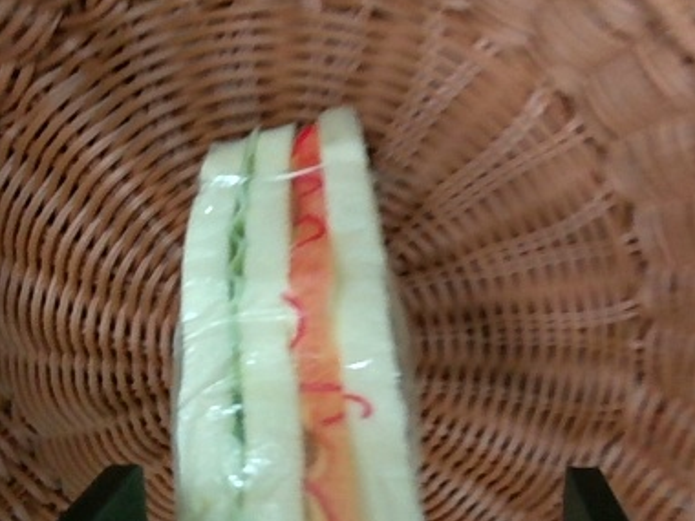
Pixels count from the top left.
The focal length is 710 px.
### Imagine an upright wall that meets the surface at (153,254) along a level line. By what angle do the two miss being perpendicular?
3 deg

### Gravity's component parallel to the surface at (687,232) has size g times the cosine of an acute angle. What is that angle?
38 deg

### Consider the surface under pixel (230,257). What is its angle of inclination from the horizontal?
51 deg

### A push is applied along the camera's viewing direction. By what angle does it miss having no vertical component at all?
71 deg

